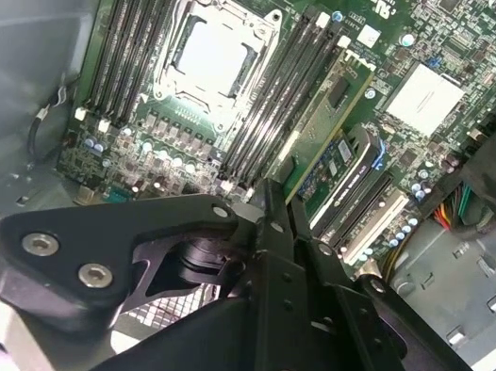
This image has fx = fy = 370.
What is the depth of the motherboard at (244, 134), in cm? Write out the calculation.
True size ≈ 35.2 cm
Endpoints: (67, 134), (484, 134)
Size in the image = 484 − 67 = 417 px
Depth = focal length × true size ÷ size in the image = 370 × 35.2 ÷ 417 = 31.2 cm
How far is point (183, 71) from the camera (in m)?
0.289
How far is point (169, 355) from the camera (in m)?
0.066
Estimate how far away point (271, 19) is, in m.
0.271
